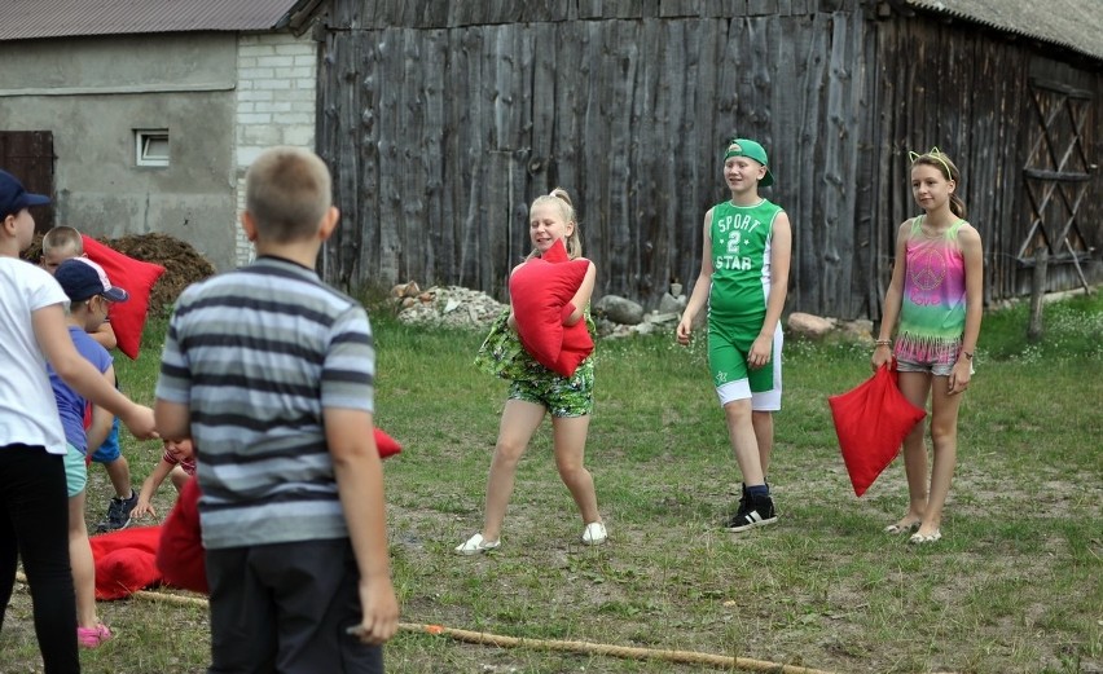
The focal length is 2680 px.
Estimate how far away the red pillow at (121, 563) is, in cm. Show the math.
Edges: (125, 528), (125, 598)
Real span ≈ 26.9 cm
Span in pixels = 598 - 528 = 70 px
Depth = focal length · real span / span in pixels = 2680 · 26.9 / 70 = 1029.9 cm
